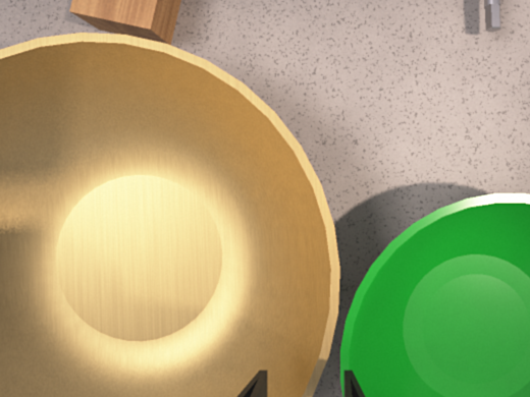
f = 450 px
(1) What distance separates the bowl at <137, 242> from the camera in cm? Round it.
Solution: 19 cm.
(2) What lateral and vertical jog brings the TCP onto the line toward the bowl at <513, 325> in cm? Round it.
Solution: Right 9 cm and up 0 cm.
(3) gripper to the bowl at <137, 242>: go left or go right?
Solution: Left.
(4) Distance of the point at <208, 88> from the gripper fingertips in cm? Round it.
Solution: 10 cm.
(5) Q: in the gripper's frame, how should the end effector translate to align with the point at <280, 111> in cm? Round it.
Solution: Left 1 cm and up 9 cm.
